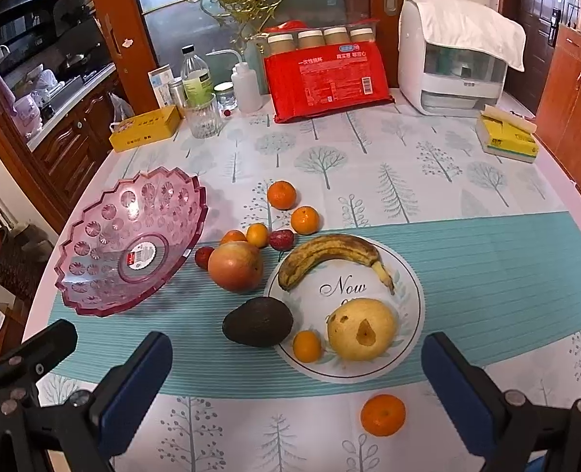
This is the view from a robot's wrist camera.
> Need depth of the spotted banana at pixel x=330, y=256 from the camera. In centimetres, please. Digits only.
38.2
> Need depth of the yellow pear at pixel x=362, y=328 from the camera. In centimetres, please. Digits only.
28.2
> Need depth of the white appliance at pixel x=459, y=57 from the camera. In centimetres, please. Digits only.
48.9
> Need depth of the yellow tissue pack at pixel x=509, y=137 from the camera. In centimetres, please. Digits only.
47.0
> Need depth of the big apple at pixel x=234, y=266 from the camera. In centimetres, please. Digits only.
33.8
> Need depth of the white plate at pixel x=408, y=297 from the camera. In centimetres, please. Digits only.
34.7
